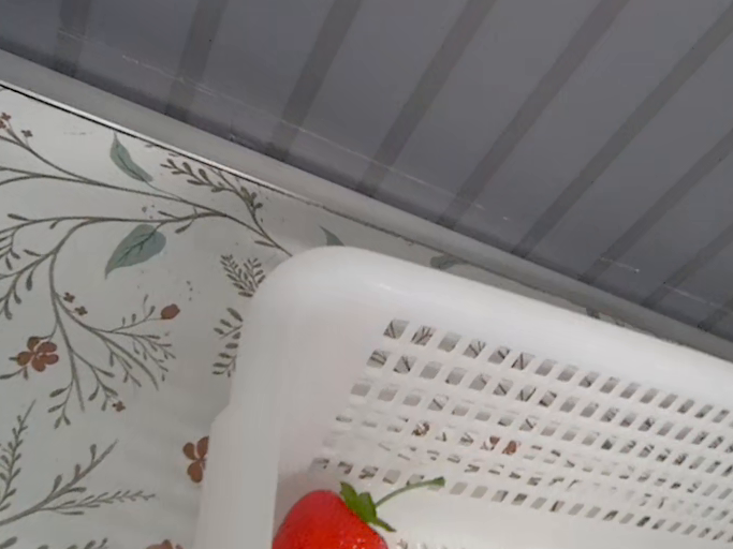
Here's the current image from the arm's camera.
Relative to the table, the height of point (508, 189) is 0.9 inches.
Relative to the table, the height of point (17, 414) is 0.0 inches.
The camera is 10.6 inches above the table.
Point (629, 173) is 2.7 inches above the table.
